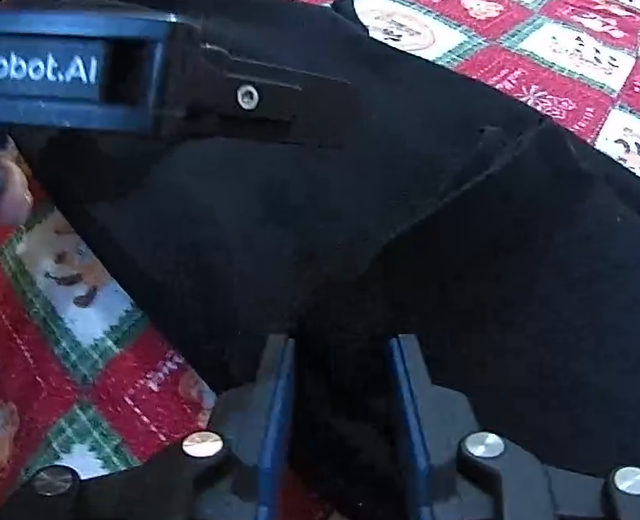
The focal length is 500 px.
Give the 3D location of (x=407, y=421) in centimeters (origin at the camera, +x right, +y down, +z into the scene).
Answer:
(1.5, 2.9, 8.5)

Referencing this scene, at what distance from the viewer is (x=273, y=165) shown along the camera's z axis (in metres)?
0.177

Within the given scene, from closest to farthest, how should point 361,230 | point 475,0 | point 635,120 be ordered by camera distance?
point 361,230
point 635,120
point 475,0

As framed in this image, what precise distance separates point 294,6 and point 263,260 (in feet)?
0.509

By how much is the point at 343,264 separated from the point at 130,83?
89 millimetres

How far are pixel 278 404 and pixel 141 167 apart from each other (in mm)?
130

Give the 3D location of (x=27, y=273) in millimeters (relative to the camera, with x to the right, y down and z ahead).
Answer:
(-124, 8, 186)

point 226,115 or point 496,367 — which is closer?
point 226,115

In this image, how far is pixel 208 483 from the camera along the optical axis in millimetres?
73

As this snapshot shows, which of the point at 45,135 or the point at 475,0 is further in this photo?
the point at 475,0

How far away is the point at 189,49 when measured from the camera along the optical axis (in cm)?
7.2

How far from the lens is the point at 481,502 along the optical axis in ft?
0.217

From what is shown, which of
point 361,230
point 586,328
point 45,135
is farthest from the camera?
point 45,135

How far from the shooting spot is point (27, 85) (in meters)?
0.067

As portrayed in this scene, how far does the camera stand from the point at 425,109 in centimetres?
18.5

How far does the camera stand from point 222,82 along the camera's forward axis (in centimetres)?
9.5

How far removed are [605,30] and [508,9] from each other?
87mm

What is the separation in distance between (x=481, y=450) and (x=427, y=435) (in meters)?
0.011

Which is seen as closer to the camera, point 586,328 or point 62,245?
point 586,328

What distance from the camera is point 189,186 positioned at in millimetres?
177

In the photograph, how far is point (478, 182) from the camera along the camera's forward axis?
14.6 centimetres

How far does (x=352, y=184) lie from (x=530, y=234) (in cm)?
6.3

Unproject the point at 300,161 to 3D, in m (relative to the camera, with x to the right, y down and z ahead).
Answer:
(-0.007, -0.035, 0.177)
